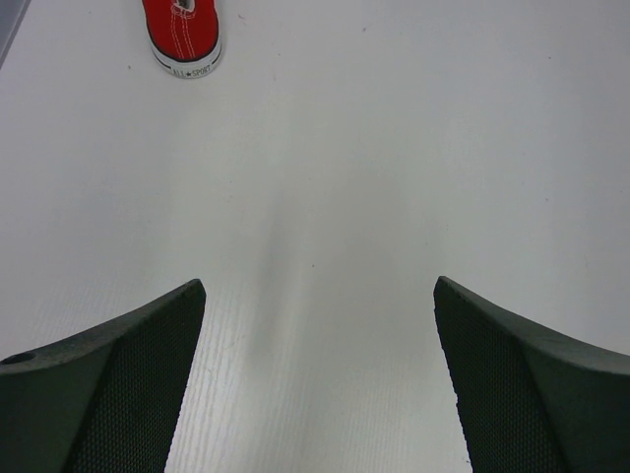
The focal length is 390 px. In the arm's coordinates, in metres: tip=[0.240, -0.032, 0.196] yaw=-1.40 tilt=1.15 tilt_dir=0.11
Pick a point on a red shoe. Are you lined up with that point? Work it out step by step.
Red shoe: at (182, 27)
Going straight down, the gripper lands at: (289, 318)
Offset right in the image ≈ -0.099 m
Offset up in the image ≈ 0.234 m
Image right, in the arm's axes = (cos(yaw), sin(yaw)) = (cos(-1.40), sin(-1.40)) = (0.170, -0.985)
Image up, in the arm's axes = (-sin(yaw), cos(yaw)) = (0.985, 0.170)
Move = offset right × image right + offset up × image up = -0.099 × (0.170, -0.985) + 0.234 × (0.985, 0.170) = (0.214, 0.137) m
New position = tip + move = (0.240, -0.032) + (0.214, 0.137) = (0.454, 0.105) m
Length of the move = √(0.214² + 0.137²) = 0.254 m
Lined up (within 0.02 m)? 0.254 ≥ 0.02, so no
